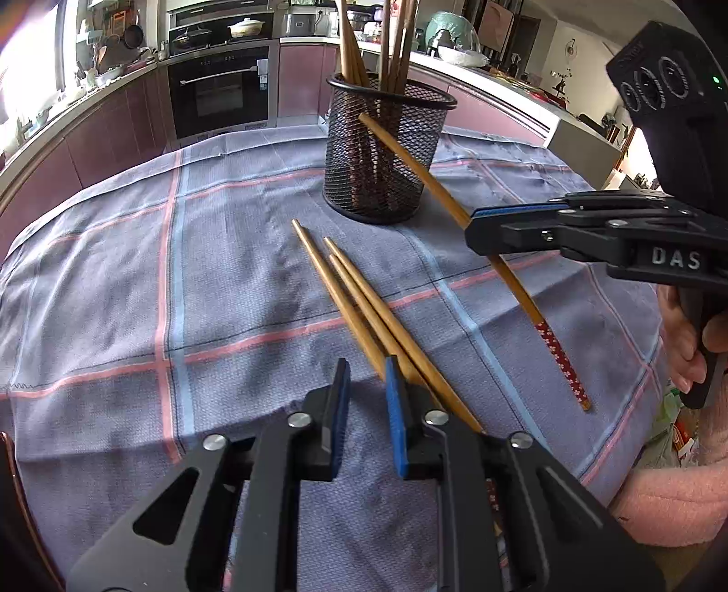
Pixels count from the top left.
The additional distance from the camera to the surface at (476,313), beyond the surface at (245,361), is 4.1 cm.
The surface at (274,167) is at a depth of 23.2 cm.
The estimated depth of the checked cloth at pixel (228,283) from the camera is 15.4 cm.
The surface at (186,319) lies at roughly 13.3 cm from the camera.
The depth of the surface at (392,70) is 16.9 cm.
The surface at (160,288) is at a depth of 14.1 cm.
Seen from the camera, the surface at (325,381) lies at a depth of 12.9 cm.
